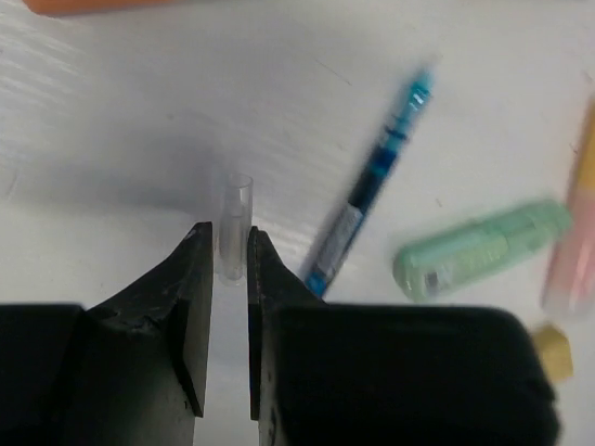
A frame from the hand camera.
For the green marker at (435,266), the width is 2.6 centimeters.
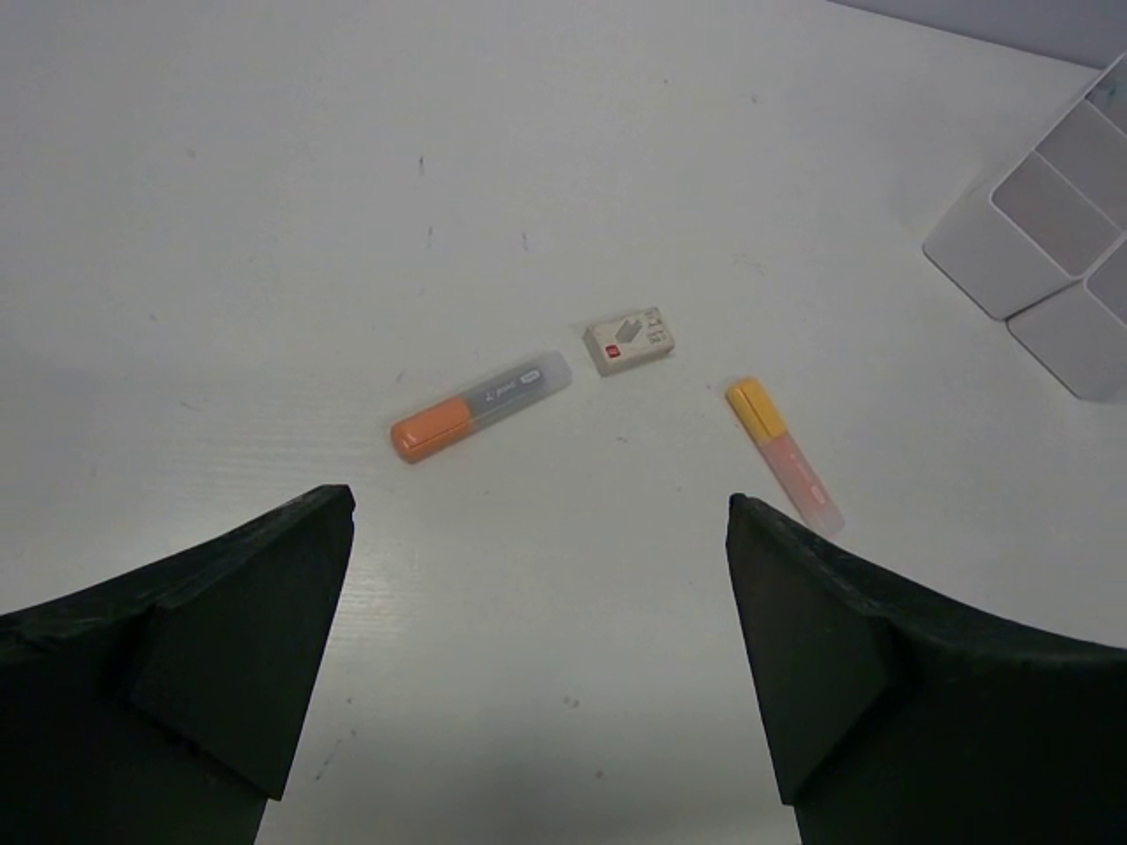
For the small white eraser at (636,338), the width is 3.4 centimeters.
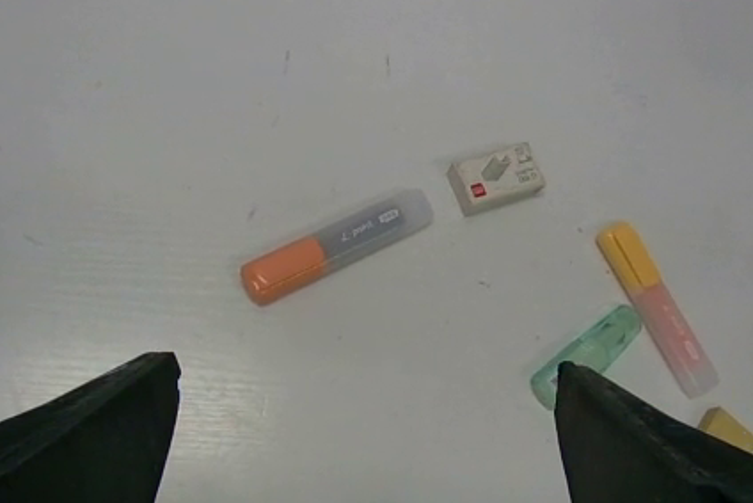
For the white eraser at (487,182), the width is 3.2 centimeters.
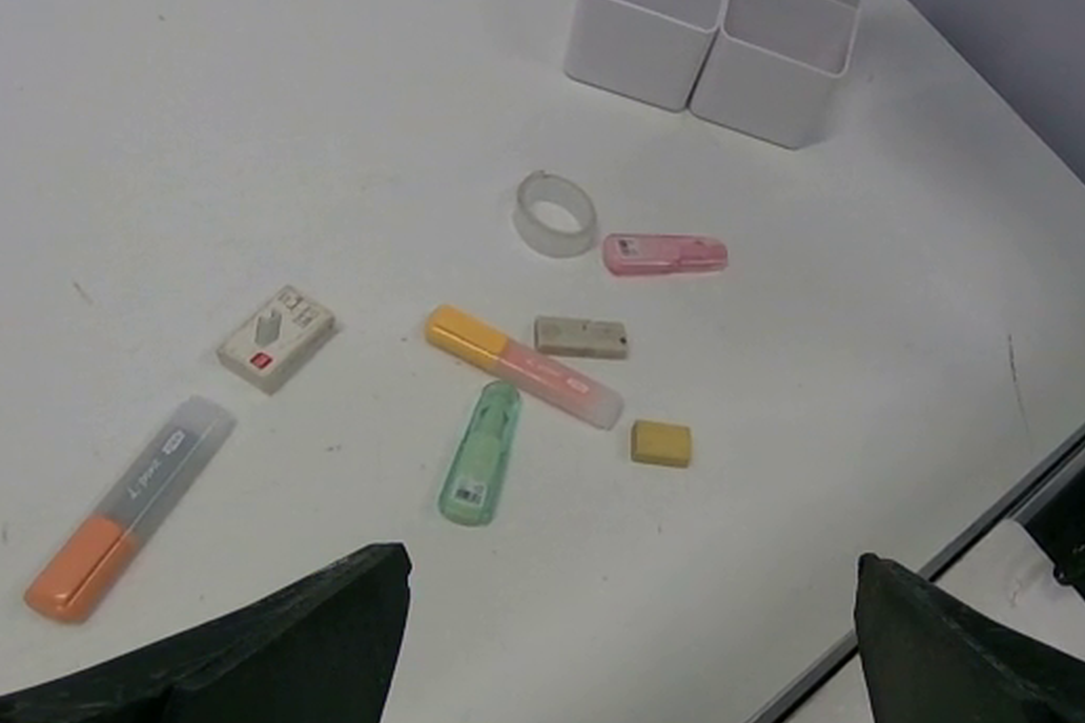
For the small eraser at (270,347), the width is 3.4 centimeters.
